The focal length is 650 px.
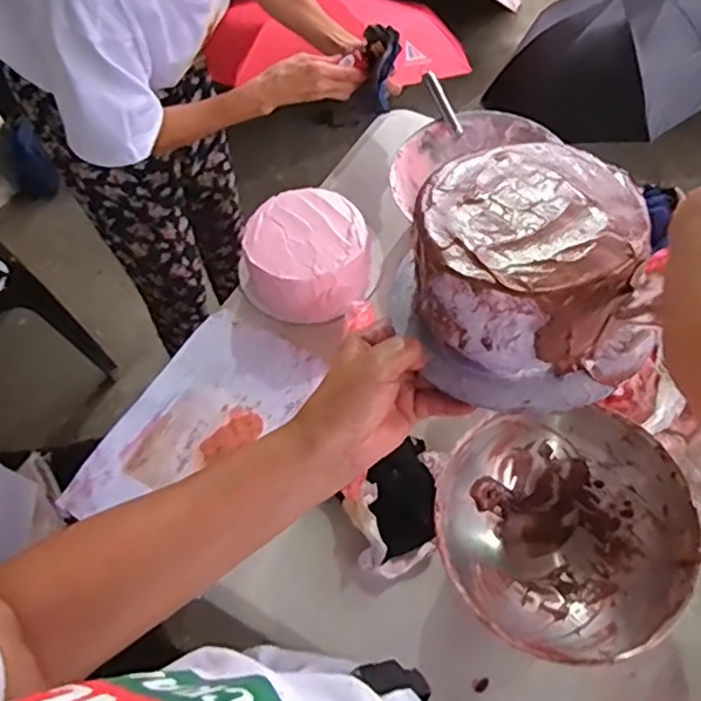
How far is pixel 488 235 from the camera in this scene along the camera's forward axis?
414 mm

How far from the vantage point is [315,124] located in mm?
2137

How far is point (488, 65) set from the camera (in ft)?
7.78

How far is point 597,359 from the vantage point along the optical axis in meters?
0.44

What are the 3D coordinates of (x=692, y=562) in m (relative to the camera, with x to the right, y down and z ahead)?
(0.316, 0.195, 0.595)

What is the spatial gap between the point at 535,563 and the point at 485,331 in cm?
38.6

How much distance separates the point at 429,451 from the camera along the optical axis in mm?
758

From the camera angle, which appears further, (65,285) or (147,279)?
(65,285)

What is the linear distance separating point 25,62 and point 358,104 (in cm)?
139.2

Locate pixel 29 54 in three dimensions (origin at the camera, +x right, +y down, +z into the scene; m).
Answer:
(-0.420, -0.391, 0.876)

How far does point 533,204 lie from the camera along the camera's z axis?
16.70 inches

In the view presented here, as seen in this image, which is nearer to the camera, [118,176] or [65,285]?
[118,176]

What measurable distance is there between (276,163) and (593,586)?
1.79 m

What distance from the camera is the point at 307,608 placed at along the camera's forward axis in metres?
0.72

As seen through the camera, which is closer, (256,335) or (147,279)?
(256,335)

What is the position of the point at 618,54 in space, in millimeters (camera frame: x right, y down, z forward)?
(801, -887, 1836)

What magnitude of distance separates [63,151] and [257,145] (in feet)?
3.79

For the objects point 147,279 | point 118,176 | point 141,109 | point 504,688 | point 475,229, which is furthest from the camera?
point 147,279

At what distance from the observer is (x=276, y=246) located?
835 millimetres

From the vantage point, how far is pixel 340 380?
1.459 ft

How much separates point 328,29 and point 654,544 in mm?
933

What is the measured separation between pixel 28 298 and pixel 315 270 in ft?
3.39

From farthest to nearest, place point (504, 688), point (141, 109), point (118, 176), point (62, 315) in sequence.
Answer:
1. point (62, 315)
2. point (118, 176)
3. point (141, 109)
4. point (504, 688)
